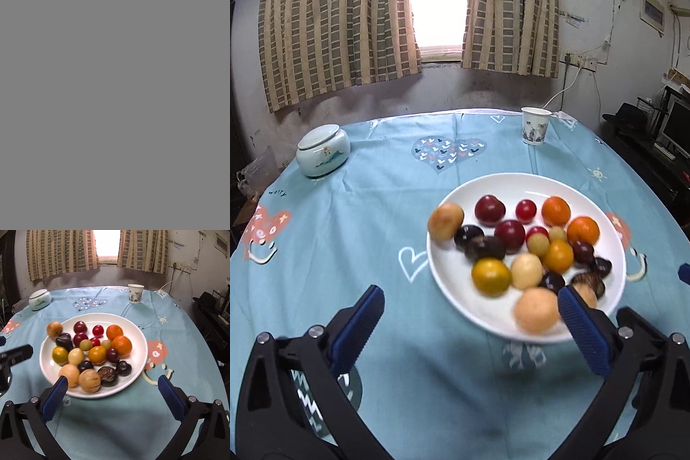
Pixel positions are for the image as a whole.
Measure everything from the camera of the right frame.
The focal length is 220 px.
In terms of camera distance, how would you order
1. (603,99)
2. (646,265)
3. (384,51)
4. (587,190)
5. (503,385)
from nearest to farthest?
(503,385) → (646,265) → (587,190) → (384,51) → (603,99)

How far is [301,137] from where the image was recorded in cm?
94.4

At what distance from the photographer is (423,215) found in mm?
319

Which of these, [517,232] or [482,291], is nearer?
[482,291]

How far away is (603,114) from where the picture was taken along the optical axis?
95.9cm

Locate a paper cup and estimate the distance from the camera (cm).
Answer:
(536, 126), 43.3 cm

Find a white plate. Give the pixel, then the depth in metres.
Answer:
(541, 180), 0.325 metres

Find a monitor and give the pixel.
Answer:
[689,134]

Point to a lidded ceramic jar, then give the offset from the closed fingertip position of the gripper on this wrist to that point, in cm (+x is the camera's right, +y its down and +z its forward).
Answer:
[323,150], offset (-29.2, -19.3, 23.6)

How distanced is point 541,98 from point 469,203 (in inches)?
40.63

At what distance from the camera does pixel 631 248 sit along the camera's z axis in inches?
10.30

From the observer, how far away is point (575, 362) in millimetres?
176

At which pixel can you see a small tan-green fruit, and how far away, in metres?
[538, 244], 0.230 metres

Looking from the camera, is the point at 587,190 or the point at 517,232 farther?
the point at 587,190

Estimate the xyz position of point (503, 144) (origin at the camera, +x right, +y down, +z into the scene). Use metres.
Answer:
(0.098, -0.195, 0.462)

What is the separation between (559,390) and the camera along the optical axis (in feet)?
0.517

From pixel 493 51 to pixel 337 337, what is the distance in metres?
1.046

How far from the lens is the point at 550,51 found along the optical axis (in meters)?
0.668

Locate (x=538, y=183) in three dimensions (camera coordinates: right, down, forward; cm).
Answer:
(12.5, -7.4, 32.7)

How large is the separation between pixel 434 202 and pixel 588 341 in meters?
0.294

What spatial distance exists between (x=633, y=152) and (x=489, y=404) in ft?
4.024

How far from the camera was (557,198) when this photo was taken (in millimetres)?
280
